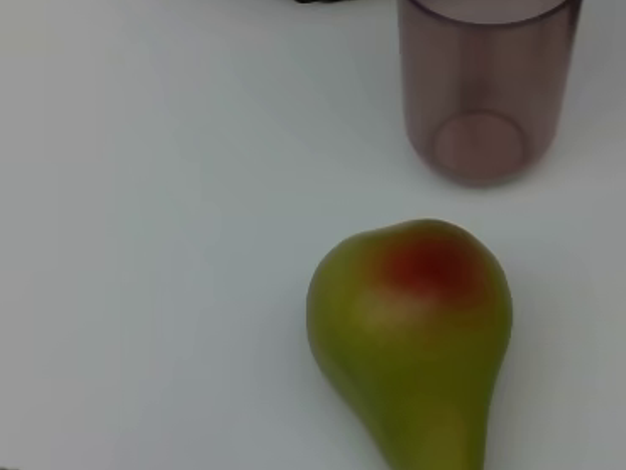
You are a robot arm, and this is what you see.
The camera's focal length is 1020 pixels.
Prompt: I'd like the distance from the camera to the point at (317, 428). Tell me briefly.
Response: Close to 0.374 meters.

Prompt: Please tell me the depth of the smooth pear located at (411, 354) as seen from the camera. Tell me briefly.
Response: Maybe 0.332 meters.

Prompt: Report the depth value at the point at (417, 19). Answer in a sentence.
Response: The depth is 0.364 meters.

